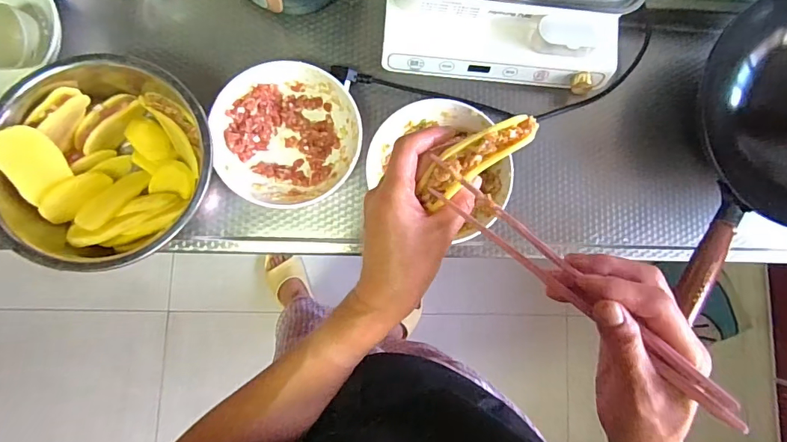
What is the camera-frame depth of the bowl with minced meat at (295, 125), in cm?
57.2
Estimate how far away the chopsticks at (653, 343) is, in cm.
29.4
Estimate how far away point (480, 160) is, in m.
0.33
